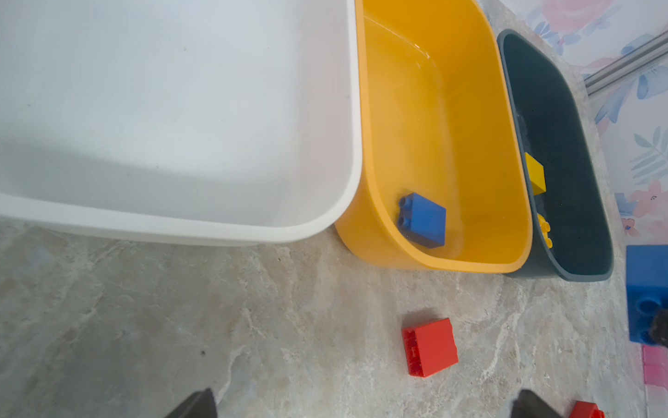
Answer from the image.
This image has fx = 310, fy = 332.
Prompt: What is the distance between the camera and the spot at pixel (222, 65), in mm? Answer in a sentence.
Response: From where the picture was taken, the spot at pixel (222, 65) is about 211 millimetres away.

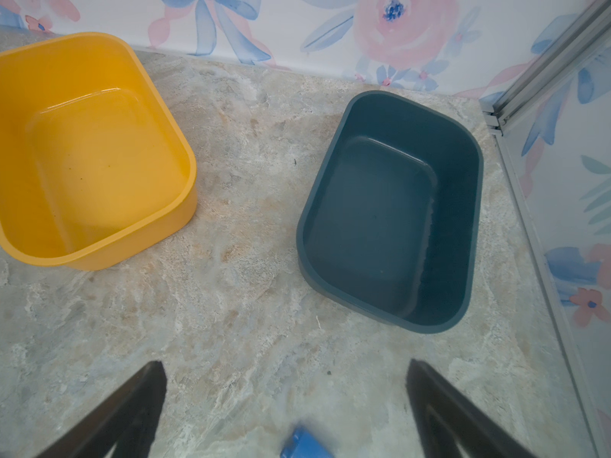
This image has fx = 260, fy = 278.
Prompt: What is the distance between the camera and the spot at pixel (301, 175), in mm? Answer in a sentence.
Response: From where the picture was taken, the spot at pixel (301, 175) is about 334 millimetres away.

